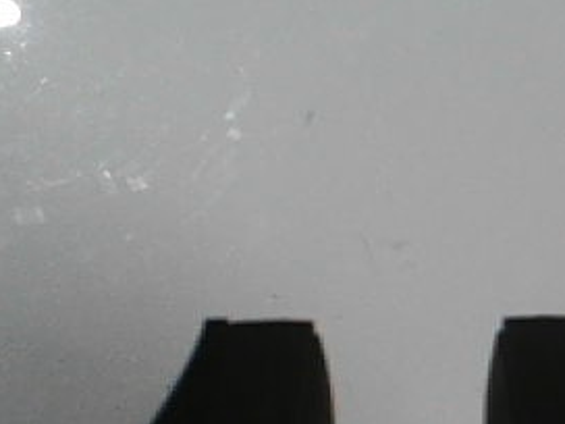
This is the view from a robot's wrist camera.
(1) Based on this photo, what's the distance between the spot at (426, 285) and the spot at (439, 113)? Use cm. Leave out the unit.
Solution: 7.4
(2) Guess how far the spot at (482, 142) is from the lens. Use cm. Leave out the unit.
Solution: 40.7
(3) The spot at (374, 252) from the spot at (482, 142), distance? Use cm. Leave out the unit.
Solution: 6.7
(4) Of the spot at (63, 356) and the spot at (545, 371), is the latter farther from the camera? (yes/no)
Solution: no
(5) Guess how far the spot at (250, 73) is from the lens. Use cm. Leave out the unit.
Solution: 40.9
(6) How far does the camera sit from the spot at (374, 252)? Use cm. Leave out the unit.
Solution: 38.5
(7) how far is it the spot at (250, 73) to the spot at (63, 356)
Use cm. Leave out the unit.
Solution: 12.8
